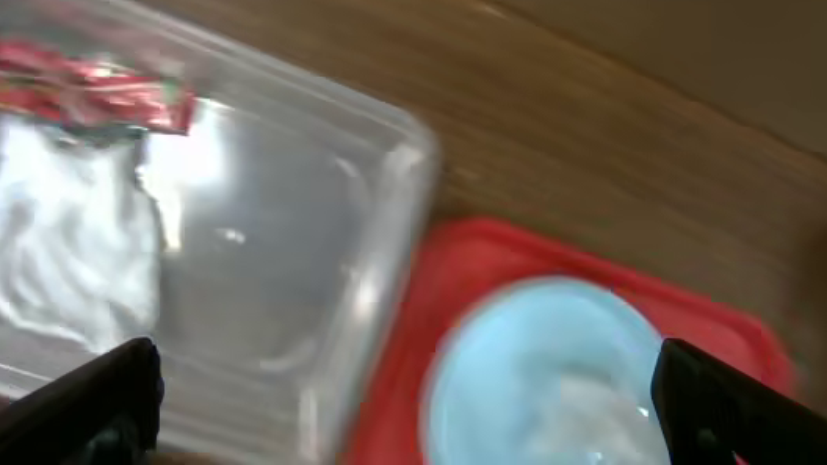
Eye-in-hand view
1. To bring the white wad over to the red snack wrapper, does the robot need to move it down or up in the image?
Up
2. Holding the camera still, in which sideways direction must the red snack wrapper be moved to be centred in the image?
Right
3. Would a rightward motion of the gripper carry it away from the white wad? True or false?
True
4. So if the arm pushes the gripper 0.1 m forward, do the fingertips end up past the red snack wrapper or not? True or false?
False
